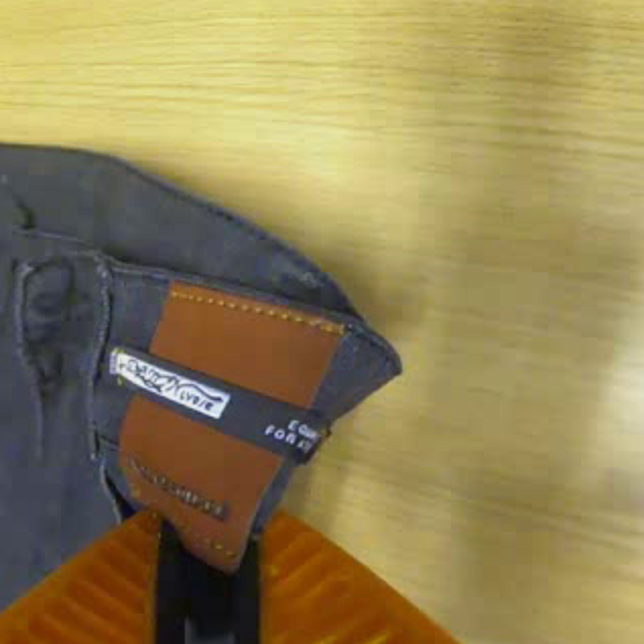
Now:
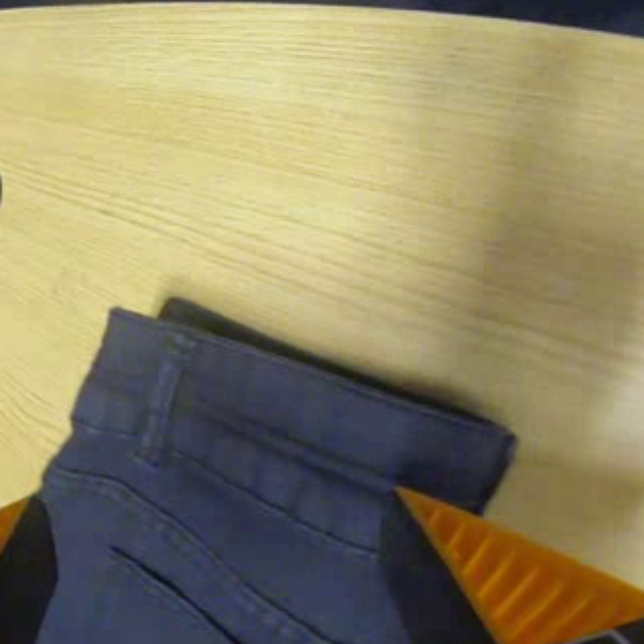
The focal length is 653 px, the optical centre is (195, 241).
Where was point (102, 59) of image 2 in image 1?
out of view
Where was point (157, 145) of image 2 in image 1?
out of view
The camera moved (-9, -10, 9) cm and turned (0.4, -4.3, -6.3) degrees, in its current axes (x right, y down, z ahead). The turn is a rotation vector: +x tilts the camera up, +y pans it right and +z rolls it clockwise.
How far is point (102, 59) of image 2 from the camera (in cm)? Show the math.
Match in image 1: out of view, so can't triangulate
Depth by eye ~ 35.5 cm
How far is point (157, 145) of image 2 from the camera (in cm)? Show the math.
Match in image 1: out of view, so can't triangulate
Depth by eye ~ 30.9 cm
